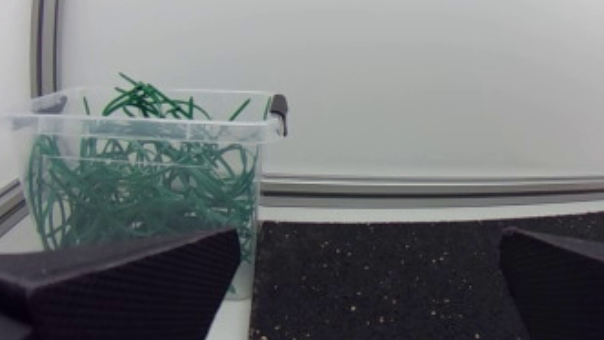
Looking through the camera, the bin @ [150, 179] is about 336 mm away.
Of the spot at [208, 137] and the spot at [441, 42], the one in front from the camera's view is the spot at [208, 137].
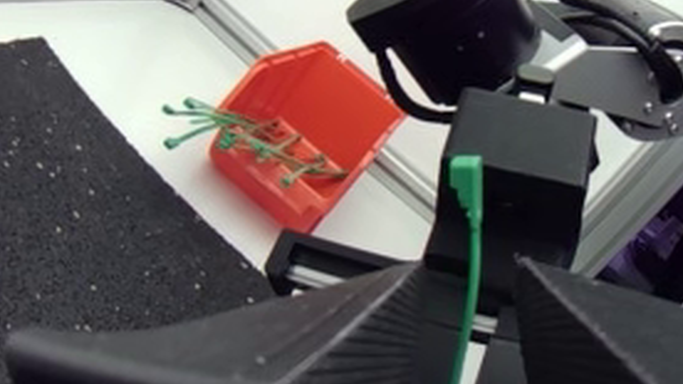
Looking through the camera, the red box @ [308, 125] is about 720 mm away.
Of the spot at [649, 73] and the spot at [345, 65], the one in front from the camera's view is the spot at [649, 73].
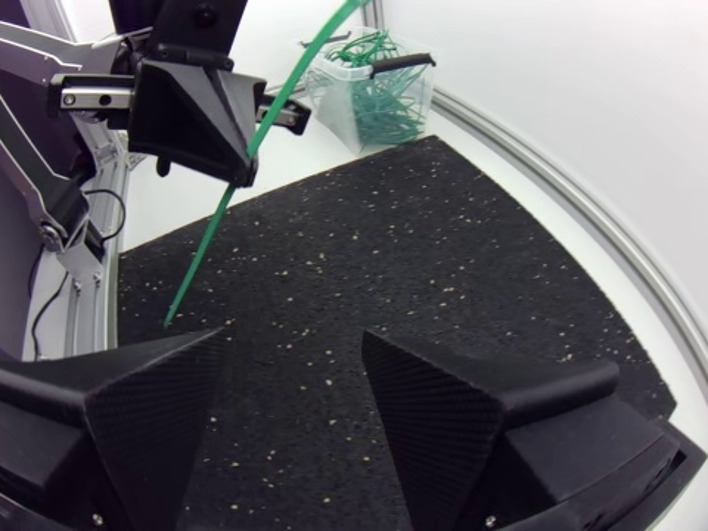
Looking through the camera, the spot at [421, 121] is about 553 mm away.
Of the spot at [329, 362] and the spot at [356, 244], the one in front from the camera's view is the spot at [329, 362].
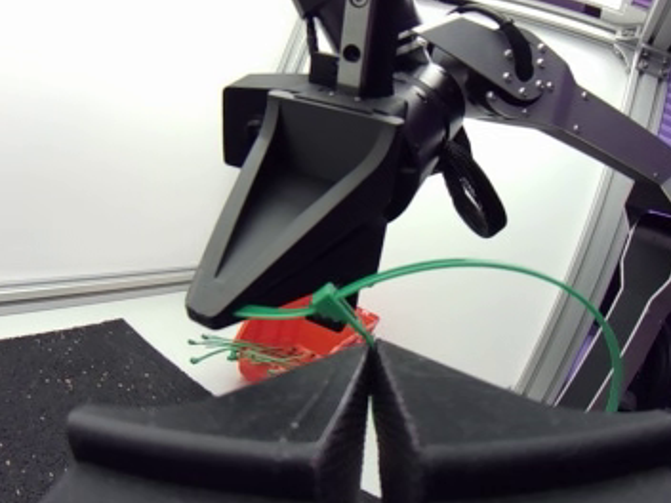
Looking through the camera, the red box @ [296, 332] is about 794 mm away.
Of the spot at [58, 237] and the spot at [416, 321], the one in front from the camera's view is the spot at [58, 237].
